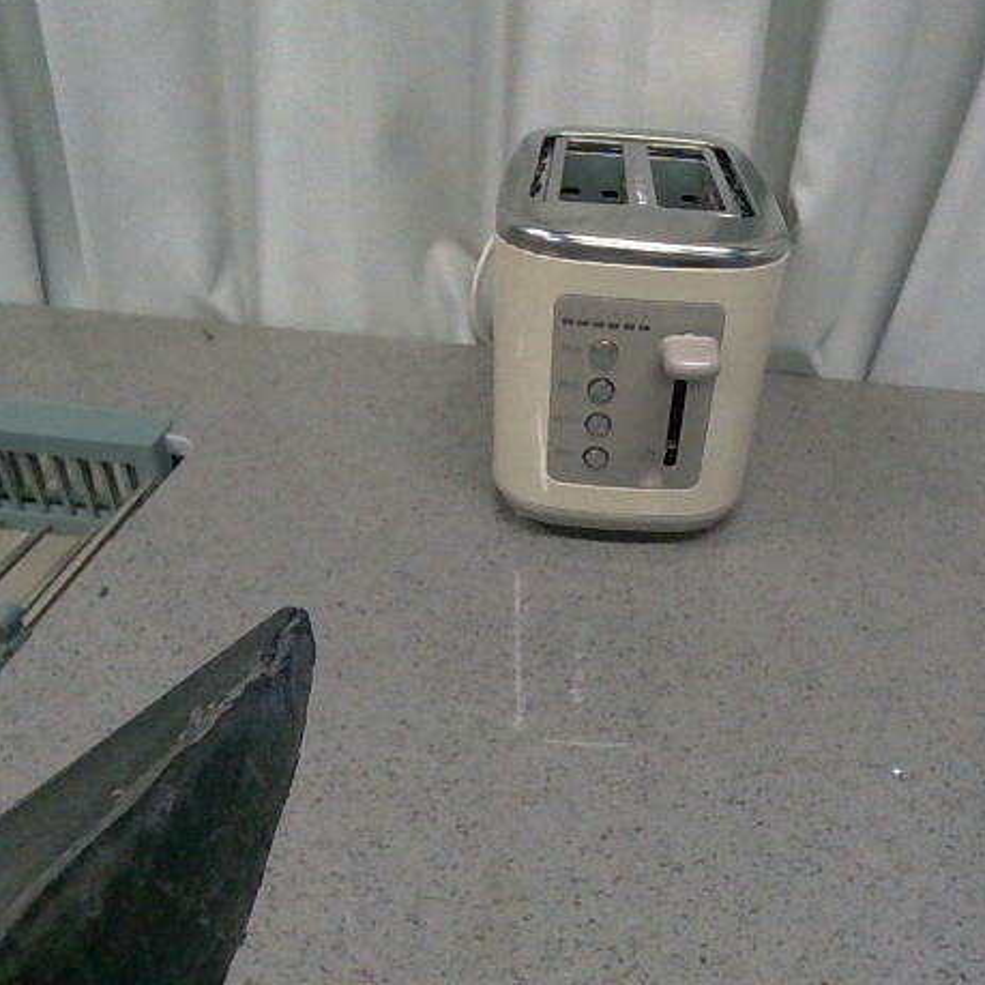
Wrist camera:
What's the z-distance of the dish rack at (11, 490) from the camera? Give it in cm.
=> 60.7 centimeters
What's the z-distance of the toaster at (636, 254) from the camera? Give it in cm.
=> 40.9 centimeters
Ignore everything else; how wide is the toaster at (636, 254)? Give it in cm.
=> 14.5 centimeters
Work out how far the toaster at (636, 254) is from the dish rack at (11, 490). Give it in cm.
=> 49.0 centimeters
